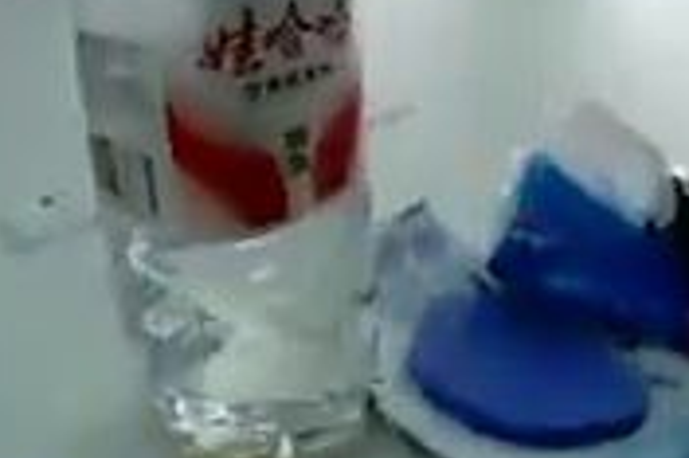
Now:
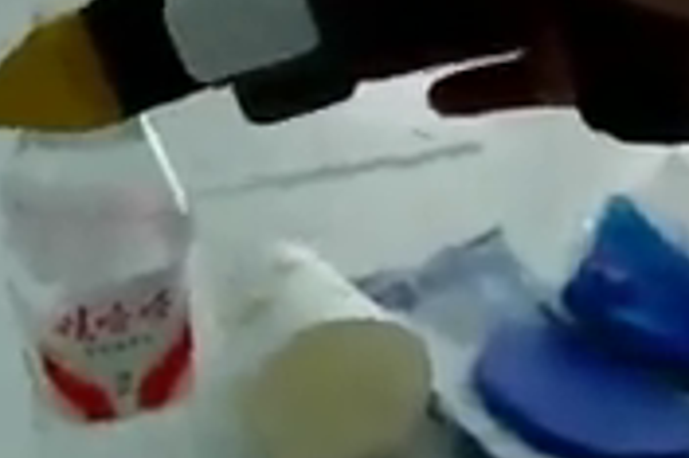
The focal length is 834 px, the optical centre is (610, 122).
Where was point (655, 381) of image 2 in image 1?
[594, 341]
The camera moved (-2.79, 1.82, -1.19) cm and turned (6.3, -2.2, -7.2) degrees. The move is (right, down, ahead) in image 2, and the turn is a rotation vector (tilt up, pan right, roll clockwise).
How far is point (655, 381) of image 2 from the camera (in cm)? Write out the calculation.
Match in image 1: (594, 341)
Lens distortion: too large to triangulate
Estimated depth ≈ 35.0 cm
